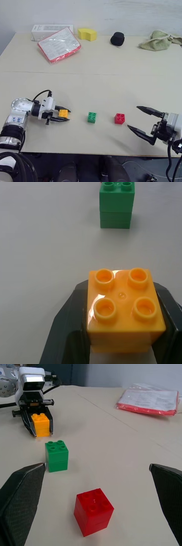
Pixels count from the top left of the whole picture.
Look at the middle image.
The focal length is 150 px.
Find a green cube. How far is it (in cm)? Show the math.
Location: (117, 204)
Edges: (99, 197), (134, 197)
Span in the image = 134 - 99 = 35 px
Actual span ≈ 3.0 cm
Distance = focal length * actual span / span in the image = 150 * 3.0 / 35 = 12.9 cm
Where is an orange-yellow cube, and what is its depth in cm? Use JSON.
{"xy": [124, 308], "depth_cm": 6.5}
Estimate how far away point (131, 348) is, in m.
0.074
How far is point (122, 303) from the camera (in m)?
0.067
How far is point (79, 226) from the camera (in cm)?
16.1
